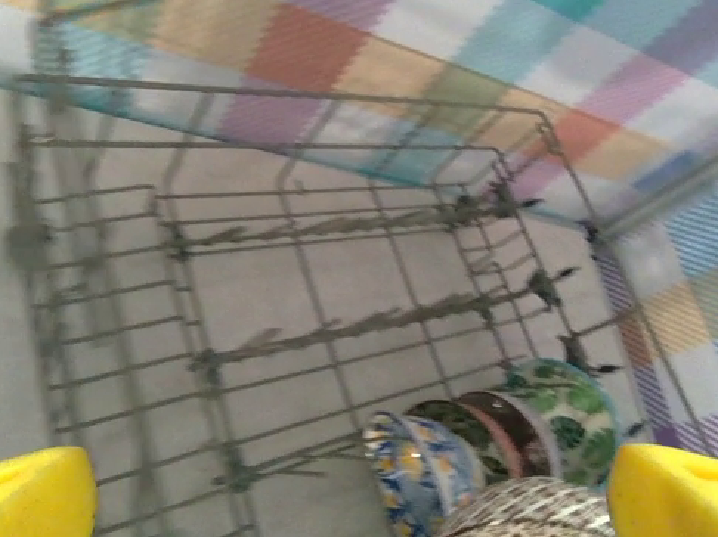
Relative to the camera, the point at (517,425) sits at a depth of 0.452 m.
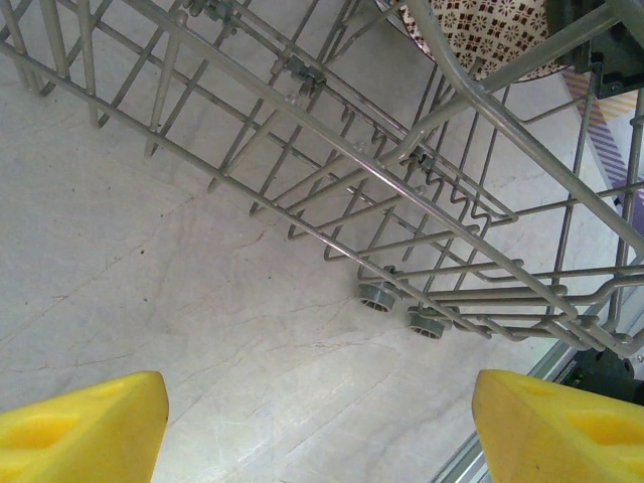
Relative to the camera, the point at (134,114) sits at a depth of 0.259 m.
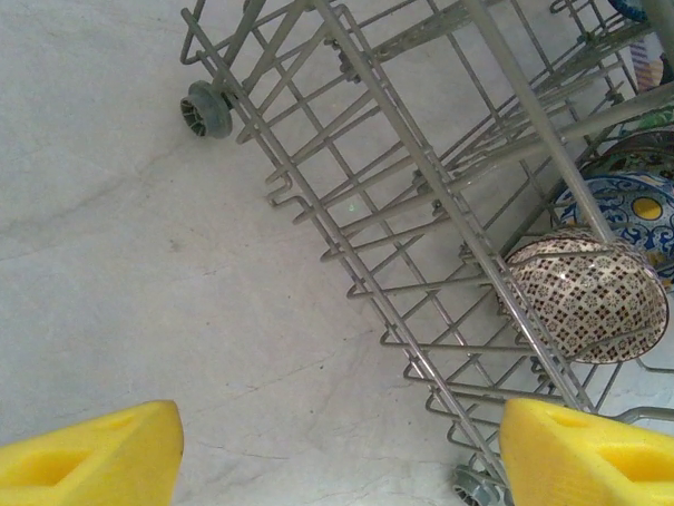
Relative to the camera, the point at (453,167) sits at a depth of 0.368 m.
